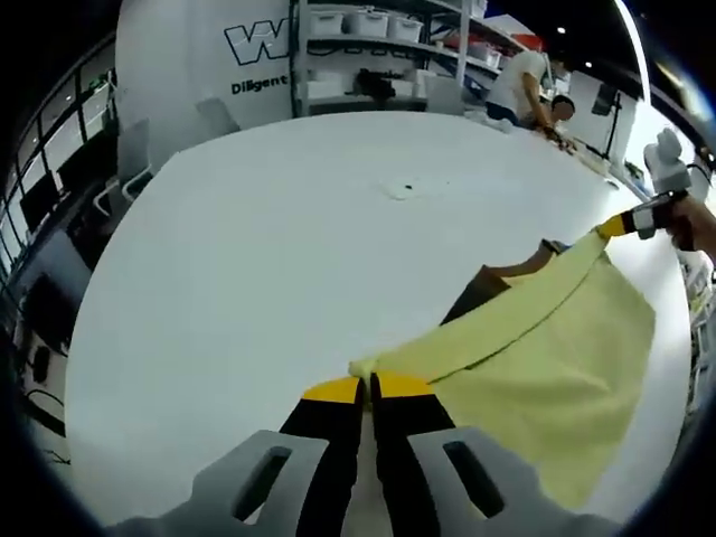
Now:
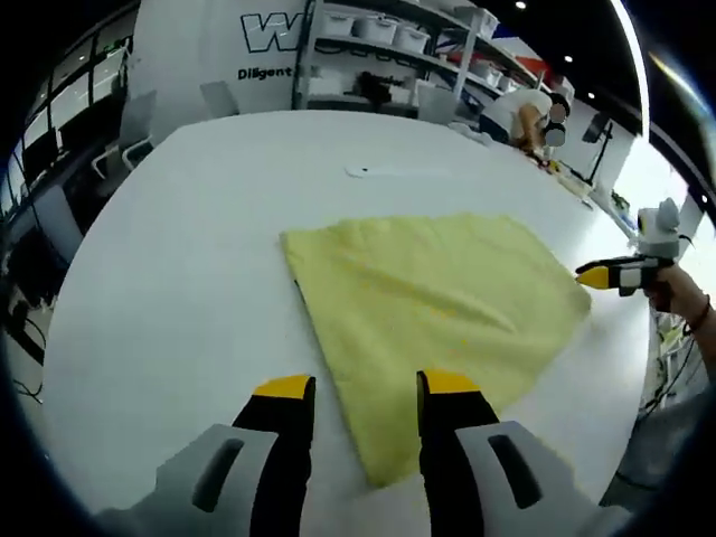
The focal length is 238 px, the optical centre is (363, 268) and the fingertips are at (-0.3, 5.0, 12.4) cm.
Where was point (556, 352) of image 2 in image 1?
[636, 399]
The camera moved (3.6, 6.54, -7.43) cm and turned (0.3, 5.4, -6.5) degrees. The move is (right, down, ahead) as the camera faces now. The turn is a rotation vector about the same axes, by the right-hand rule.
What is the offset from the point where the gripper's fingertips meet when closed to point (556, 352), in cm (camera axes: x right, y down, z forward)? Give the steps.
Same point in image 1: (636, 399)
Lens distortion: too large to triangulate
Depth by eye ≈ 17.2 cm
Right of the camera ≈ 19.9 cm
Down from the camera ≈ 8.7 cm
Offset = (right, down, depth) - fingertips = (19.9, 8.7, 17.2) - (-0.3, 5.0, 12.4) = (20.2, 3.7, 4.8) cm
Between the fingers? no
